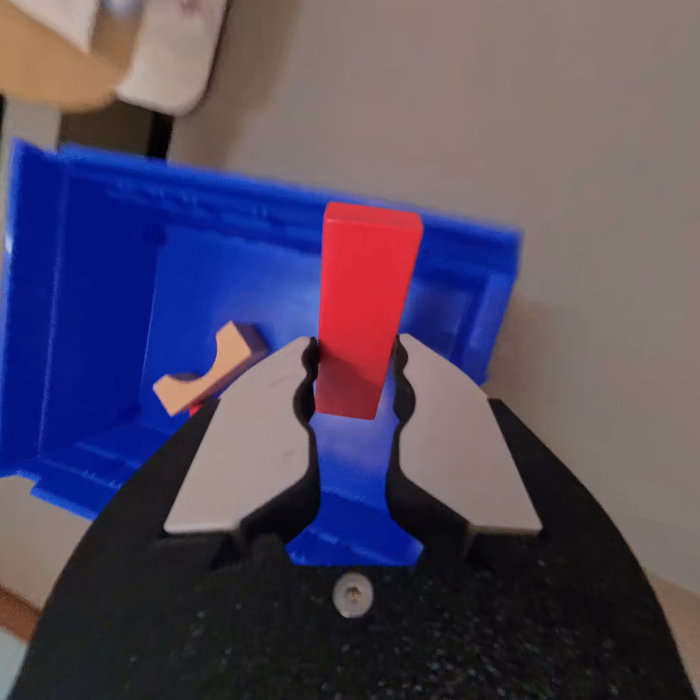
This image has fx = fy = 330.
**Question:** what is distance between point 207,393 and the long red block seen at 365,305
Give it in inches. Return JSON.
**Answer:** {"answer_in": 8.2}

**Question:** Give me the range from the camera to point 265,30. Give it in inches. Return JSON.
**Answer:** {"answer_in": 10.6}

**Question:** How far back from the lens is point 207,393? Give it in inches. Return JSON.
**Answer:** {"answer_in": 10.9}

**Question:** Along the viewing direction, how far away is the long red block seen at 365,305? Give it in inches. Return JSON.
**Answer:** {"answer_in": 4.6}

